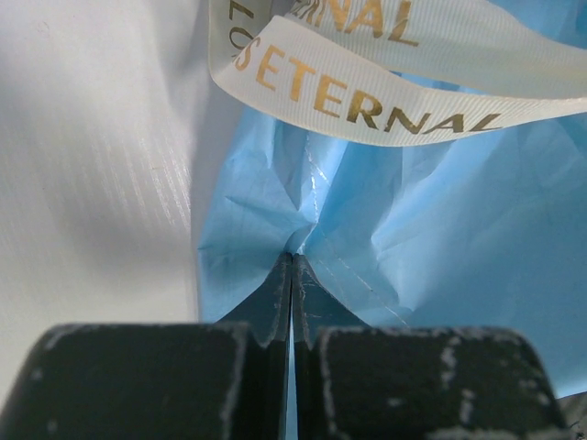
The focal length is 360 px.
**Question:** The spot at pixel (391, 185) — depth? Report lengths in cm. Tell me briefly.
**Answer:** Roughly 13.7 centimetres.

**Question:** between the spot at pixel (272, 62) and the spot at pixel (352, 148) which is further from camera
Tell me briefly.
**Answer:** That's the spot at pixel (352, 148).

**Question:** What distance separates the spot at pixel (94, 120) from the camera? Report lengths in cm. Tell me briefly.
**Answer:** 11.9 centimetres, roughly.

